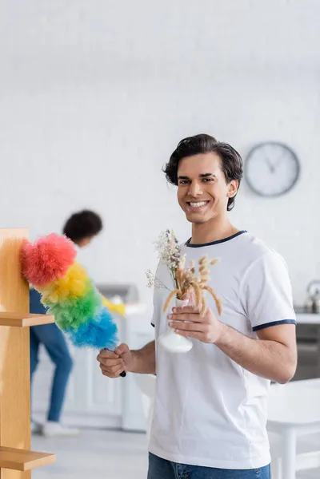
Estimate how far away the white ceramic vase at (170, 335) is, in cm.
283.0
